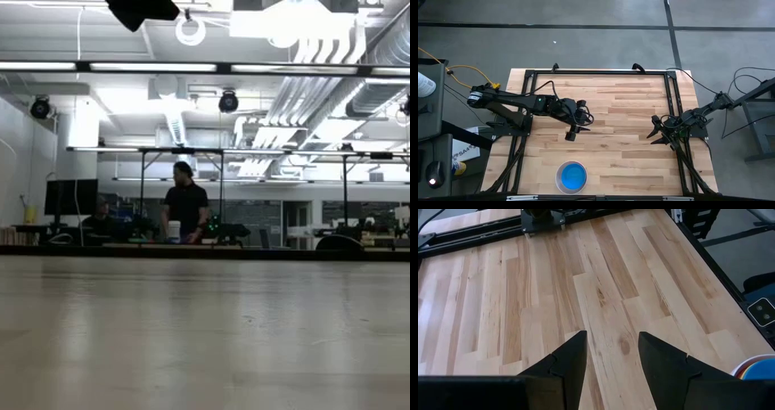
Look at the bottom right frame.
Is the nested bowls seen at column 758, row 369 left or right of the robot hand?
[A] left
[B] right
B
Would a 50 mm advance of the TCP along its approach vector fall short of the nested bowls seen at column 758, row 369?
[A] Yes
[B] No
A
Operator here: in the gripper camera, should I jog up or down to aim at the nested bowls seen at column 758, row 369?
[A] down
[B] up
A
